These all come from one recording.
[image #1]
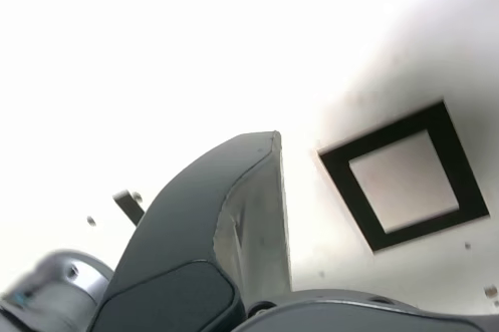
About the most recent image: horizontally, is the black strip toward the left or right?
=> right
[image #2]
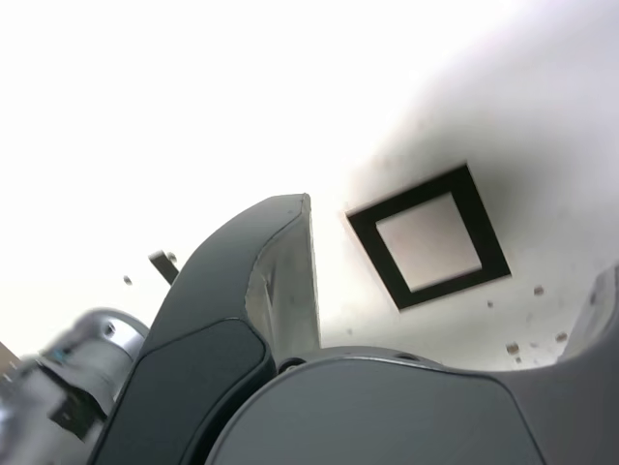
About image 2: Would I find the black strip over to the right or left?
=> right
